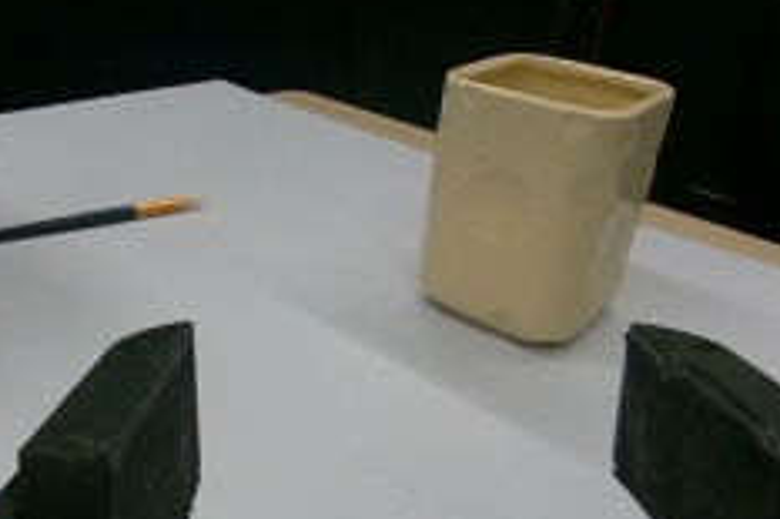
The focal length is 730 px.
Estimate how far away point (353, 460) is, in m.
0.261
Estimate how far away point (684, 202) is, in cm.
195.5
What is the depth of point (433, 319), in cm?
34.8
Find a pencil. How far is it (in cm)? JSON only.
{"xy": [162, 205], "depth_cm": 43.1}
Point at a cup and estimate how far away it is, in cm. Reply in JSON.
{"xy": [554, 125], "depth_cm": 27.6}
